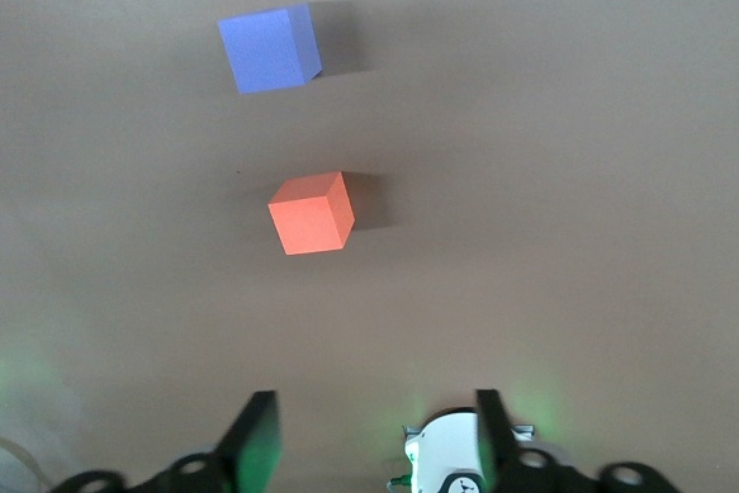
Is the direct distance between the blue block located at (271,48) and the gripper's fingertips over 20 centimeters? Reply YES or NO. YES
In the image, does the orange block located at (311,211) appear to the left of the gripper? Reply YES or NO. YES
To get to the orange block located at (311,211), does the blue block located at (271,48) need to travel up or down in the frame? down
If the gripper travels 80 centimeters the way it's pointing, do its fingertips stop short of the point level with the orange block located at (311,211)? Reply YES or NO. NO
